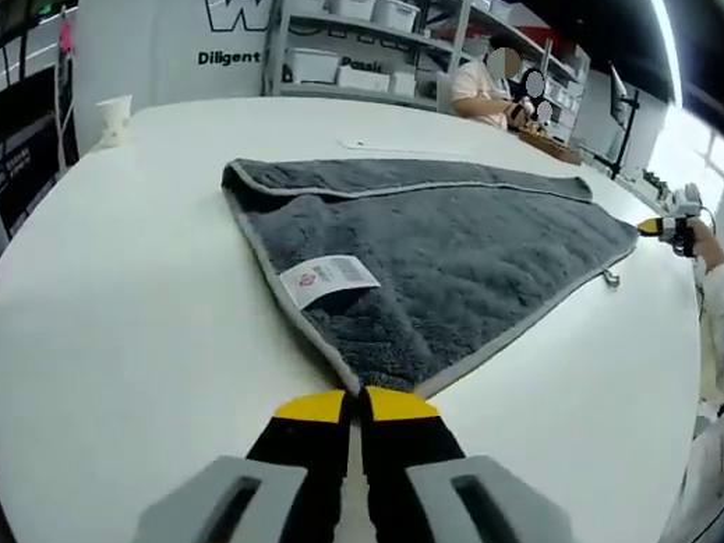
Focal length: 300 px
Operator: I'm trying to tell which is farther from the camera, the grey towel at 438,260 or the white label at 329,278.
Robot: grey towel
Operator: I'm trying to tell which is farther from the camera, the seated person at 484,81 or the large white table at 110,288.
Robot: seated person
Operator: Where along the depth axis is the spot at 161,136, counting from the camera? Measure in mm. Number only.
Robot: 402
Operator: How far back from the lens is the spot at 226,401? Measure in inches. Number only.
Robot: 4.5
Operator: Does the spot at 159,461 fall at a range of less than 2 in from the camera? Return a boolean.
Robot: False
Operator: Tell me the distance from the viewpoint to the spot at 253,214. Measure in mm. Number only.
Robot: 216
